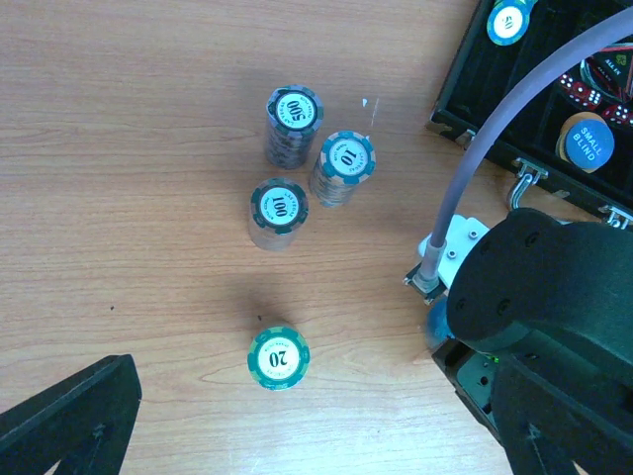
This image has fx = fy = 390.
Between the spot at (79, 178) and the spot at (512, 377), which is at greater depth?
spot at (79, 178)

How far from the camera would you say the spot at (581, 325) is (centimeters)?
11

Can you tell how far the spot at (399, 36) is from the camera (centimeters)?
38

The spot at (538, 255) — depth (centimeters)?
13

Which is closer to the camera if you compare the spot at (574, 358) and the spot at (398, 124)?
spot at (574, 358)

